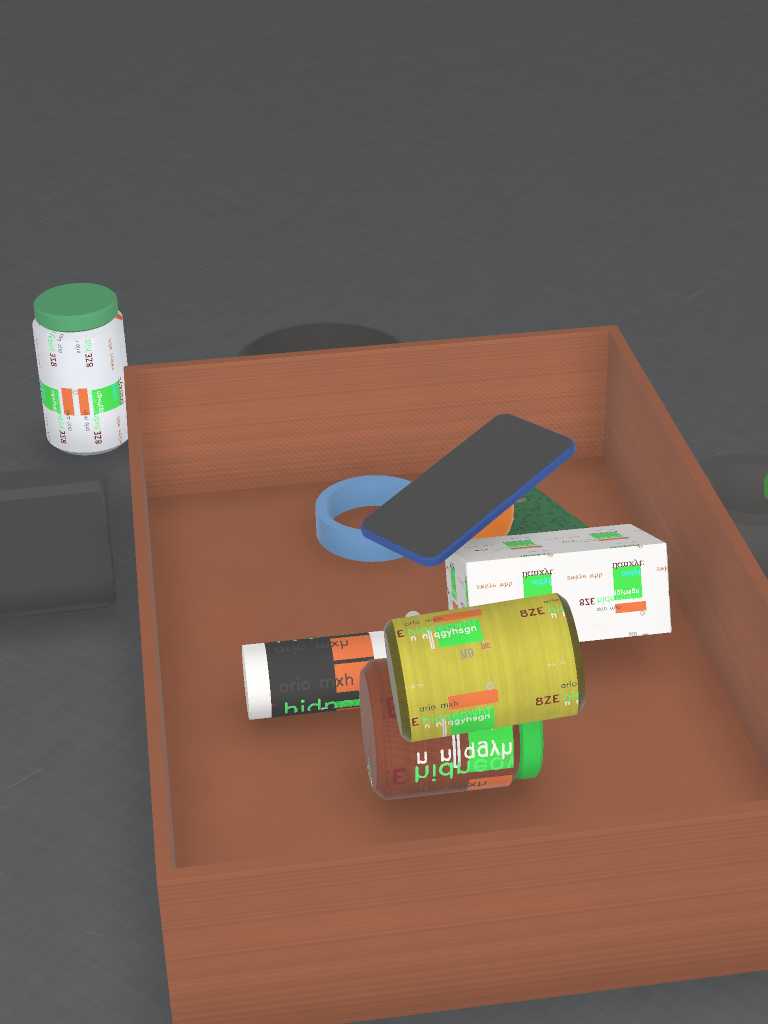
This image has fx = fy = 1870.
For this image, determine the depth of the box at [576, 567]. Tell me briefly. Its depth is about 1.27 metres.
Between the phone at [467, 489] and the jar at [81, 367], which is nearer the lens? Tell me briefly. The phone is closer.
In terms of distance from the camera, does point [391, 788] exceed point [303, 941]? Yes.
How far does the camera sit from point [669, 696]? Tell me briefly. Approximately 1.29 metres.
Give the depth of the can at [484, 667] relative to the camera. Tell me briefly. About 1.08 metres from the camera.
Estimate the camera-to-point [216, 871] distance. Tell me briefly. Close to 0.97 metres.
